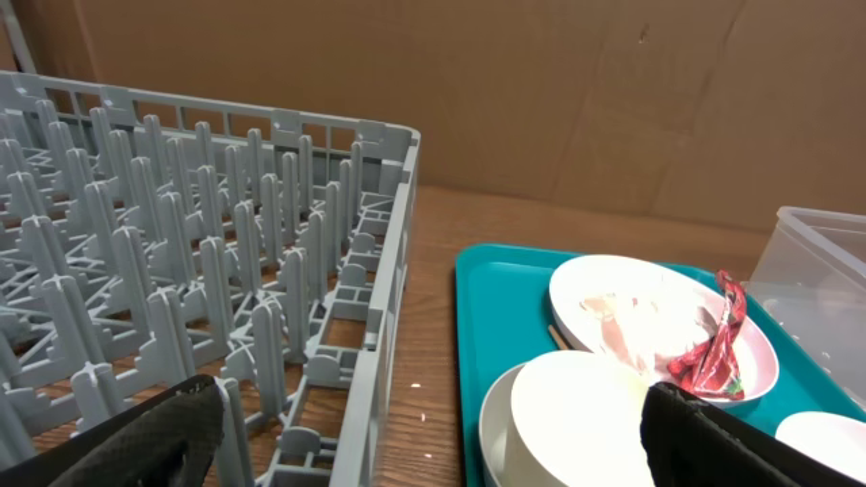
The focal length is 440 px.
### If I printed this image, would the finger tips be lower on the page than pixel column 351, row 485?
No

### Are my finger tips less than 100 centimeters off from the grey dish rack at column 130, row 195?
Yes

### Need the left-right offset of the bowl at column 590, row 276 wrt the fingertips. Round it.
Right: 15 centimeters

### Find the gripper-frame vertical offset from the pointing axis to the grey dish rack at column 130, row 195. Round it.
Down: 6 centimeters

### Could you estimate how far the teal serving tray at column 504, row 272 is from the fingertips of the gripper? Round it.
36 centimeters

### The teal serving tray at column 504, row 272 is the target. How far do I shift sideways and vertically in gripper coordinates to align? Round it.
Right: 7 centimeters / down: 15 centimeters

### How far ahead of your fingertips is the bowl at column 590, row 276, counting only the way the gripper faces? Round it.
30 centimeters

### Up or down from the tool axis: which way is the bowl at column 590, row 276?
Down

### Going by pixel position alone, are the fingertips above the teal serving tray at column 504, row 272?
No

